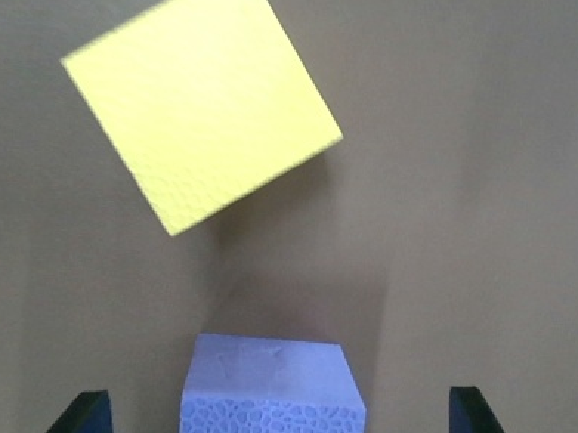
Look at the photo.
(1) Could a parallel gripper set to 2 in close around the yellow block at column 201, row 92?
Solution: No.
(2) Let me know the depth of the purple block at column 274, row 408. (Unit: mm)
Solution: 179
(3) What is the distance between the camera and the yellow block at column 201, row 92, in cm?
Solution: 17.5
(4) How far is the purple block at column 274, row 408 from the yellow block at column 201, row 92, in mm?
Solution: 101
